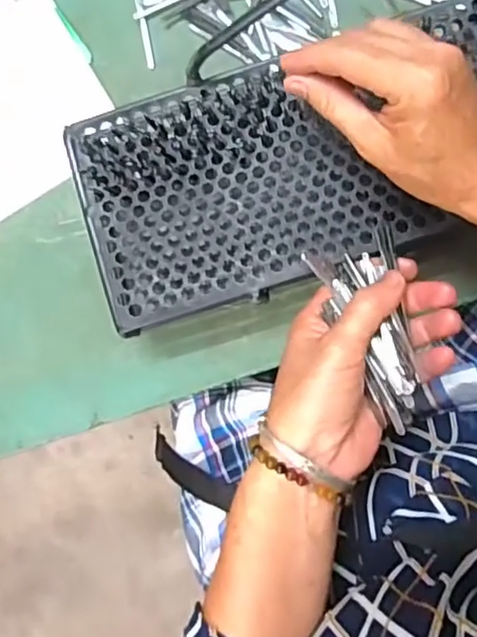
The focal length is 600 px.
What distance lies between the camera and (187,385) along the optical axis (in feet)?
1.524

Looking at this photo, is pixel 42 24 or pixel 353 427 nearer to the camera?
pixel 353 427

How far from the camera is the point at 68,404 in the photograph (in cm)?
47.3

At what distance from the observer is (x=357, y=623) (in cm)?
30.5

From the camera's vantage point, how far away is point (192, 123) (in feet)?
1.261

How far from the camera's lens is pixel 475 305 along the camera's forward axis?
0.487 metres

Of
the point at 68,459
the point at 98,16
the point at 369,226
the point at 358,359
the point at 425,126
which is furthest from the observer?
the point at 68,459

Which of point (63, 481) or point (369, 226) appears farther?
point (63, 481)

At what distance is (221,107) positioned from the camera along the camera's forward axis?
380mm

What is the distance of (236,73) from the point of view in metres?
0.378

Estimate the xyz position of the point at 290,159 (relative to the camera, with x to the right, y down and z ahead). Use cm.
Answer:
(3.3, -10.4, 37.8)

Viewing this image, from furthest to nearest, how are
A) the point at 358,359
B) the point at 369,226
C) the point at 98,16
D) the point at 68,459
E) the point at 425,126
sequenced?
the point at 68,459 > the point at 98,16 > the point at 369,226 > the point at 358,359 > the point at 425,126

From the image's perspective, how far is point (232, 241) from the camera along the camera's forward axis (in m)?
0.387

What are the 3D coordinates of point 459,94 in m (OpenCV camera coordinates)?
(0.104, -0.105, 0.266)

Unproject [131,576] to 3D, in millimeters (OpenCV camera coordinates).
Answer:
(-180, 430, 1157)

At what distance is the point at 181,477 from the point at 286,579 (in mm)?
222

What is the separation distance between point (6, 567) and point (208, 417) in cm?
86.1

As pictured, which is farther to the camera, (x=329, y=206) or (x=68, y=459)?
(x=68, y=459)

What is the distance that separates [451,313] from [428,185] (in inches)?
2.80

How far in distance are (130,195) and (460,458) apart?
0.887ft

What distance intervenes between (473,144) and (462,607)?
20.8 centimetres

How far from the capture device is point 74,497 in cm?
114.7

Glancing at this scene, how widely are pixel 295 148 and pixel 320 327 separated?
0.119 meters
